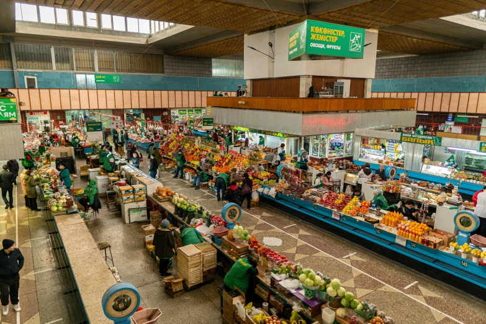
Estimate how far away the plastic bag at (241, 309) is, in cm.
537.1
